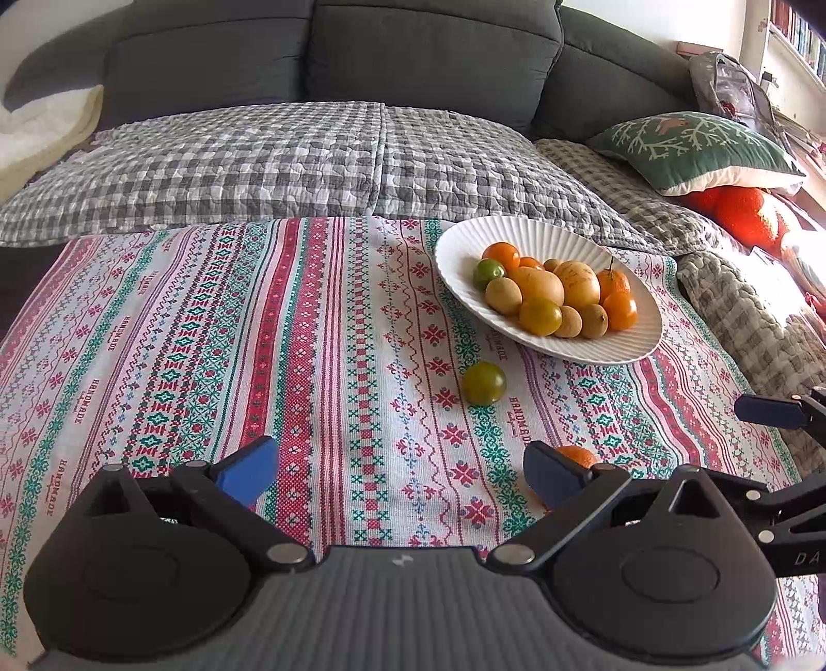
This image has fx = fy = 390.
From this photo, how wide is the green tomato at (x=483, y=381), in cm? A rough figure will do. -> 3 cm
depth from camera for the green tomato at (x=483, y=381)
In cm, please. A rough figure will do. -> 24 cm
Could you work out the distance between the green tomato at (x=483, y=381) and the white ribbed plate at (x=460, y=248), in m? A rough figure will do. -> 0.15 m
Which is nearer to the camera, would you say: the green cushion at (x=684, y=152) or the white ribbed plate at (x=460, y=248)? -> the white ribbed plate
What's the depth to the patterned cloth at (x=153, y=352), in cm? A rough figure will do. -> 24 cm
